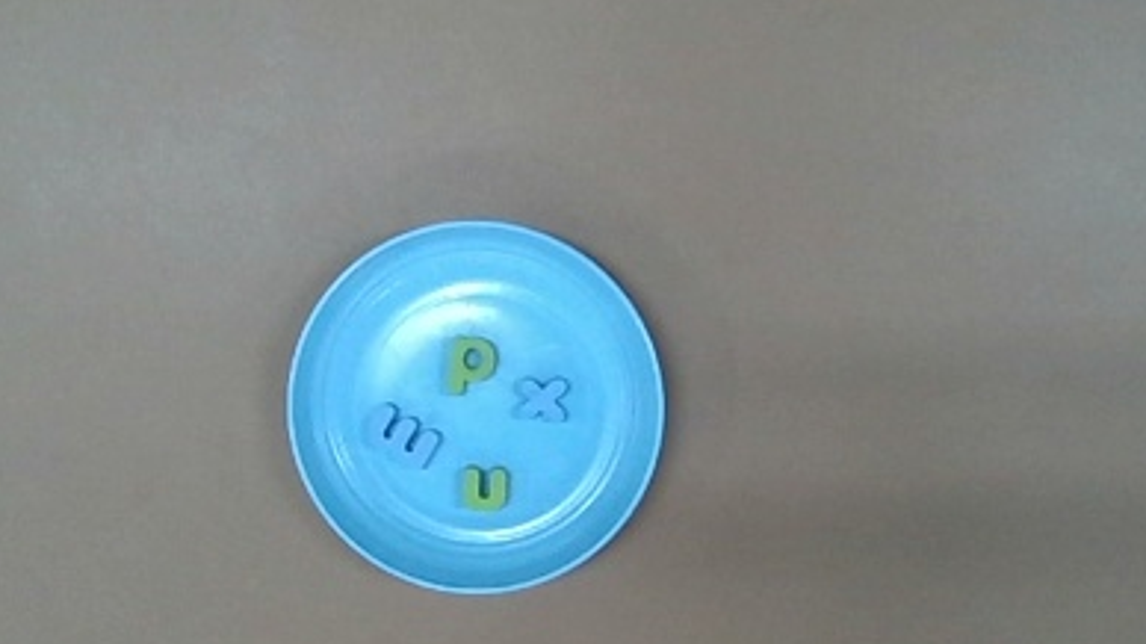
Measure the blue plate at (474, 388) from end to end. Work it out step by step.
Real size ~ 19.8 cm
Endpoints: (290, 407), (663, 407)
Size in pixels = 663 - 290 = 373 px
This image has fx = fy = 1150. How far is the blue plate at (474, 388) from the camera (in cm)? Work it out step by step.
Distance = focal length * real size / size in pixels = 1150 * 19.8 / 373 = 61.0 cm
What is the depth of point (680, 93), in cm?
61.2
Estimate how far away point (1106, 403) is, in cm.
62.7
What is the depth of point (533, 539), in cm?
62.5
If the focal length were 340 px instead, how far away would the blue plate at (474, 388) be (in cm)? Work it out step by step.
Distance = focal length * real size / size in pixels = 340 * 19.8 / 373 = 18.0 cm
